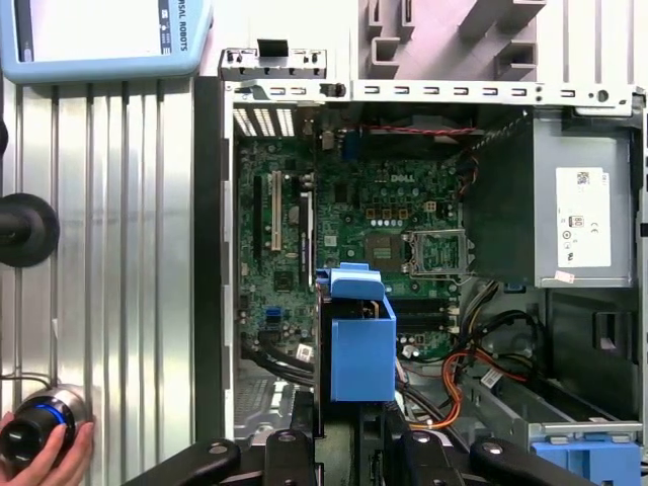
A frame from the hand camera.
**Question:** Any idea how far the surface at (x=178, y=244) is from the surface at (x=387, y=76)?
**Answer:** That's roughly 301 millimeters.

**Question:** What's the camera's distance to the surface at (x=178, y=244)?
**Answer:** 456 millimeters or so.

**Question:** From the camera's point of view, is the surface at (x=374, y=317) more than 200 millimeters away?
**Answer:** No.

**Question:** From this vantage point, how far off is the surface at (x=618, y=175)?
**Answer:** Estimated at 312 millimeters.

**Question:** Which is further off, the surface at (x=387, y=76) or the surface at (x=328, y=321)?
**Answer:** The surface at (x=387, y=76) sits farther back.

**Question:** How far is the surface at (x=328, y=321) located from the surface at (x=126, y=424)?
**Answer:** Somewhere around 436 millimeters.

